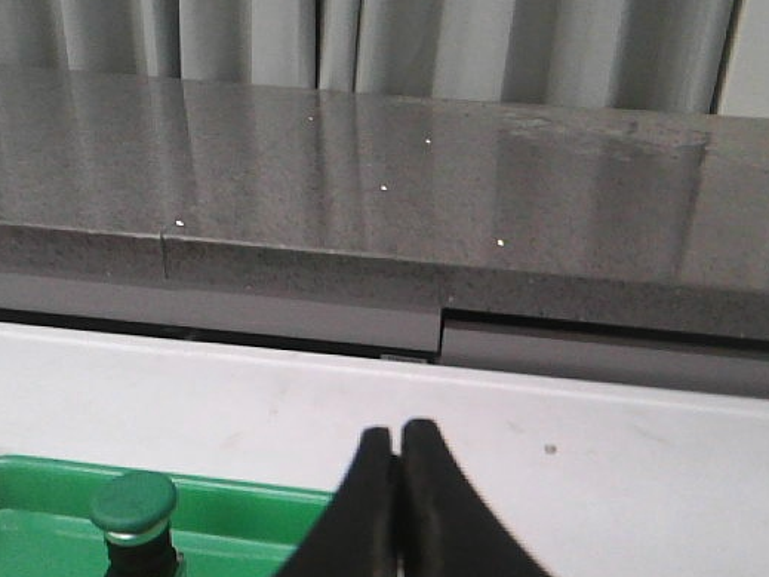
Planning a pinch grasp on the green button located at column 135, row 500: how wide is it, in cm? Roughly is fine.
About 4 centimeters.
